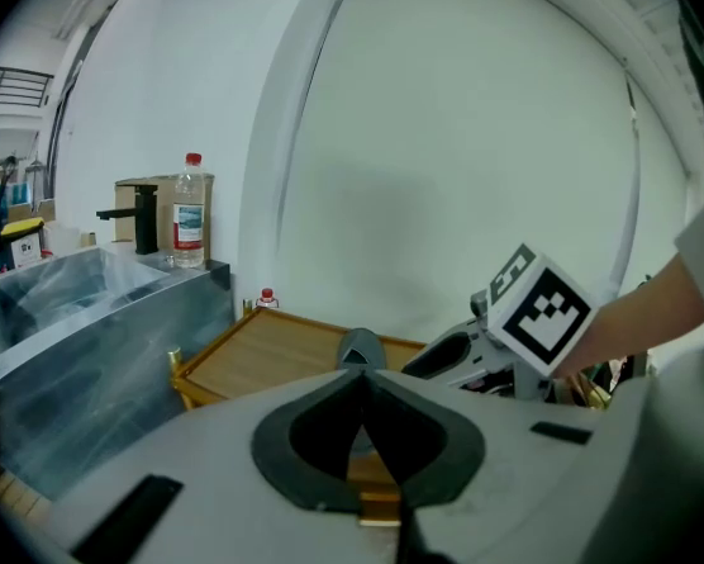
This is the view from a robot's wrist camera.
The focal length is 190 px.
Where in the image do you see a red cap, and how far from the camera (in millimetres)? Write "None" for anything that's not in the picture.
<194, 159>, 273 mm

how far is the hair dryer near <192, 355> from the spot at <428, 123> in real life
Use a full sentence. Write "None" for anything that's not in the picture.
None

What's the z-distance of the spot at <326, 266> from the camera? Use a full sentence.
The camera sees the spot at <326, 266> at a depth of 586 mm.

